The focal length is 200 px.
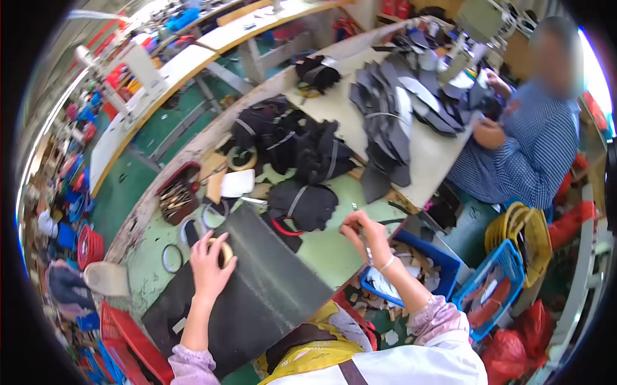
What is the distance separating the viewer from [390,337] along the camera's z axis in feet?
2.995

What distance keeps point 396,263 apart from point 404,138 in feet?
0.934

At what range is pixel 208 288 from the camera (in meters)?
0.309

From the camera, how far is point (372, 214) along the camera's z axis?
0.463 meters

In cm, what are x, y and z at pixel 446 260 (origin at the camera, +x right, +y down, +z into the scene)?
(56.2, 32.6, 70.1)

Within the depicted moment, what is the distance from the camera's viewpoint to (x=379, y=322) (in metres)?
0.949

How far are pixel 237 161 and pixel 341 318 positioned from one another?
1.804 feet

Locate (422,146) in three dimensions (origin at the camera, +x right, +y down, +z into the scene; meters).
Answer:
(0.292, -0.114, 0.496)

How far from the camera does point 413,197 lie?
44.3cm

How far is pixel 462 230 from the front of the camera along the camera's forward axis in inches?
43.86

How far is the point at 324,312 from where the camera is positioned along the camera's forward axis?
50.5 cm

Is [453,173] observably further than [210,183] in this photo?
Yes

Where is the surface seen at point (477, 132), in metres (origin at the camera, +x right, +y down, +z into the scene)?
(0.559, -0.191, 0.514)

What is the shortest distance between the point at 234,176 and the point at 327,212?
0.258 metres

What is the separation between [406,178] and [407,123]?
0.141m

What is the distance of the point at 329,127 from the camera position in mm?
406

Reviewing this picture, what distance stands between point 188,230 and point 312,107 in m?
0.511

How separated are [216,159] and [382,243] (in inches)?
18.94

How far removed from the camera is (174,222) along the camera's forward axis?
442 mm
